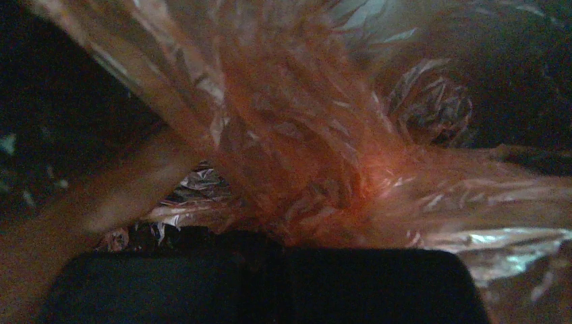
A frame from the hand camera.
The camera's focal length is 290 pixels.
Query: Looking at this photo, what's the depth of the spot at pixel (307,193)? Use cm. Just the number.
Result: 10
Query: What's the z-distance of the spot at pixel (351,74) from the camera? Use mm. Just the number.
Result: 102
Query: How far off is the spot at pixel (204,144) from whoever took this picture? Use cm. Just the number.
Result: 9
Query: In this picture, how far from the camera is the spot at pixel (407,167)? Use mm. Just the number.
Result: 98
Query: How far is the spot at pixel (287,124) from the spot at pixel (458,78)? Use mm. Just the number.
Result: 67
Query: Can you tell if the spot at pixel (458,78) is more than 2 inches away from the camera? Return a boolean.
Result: true
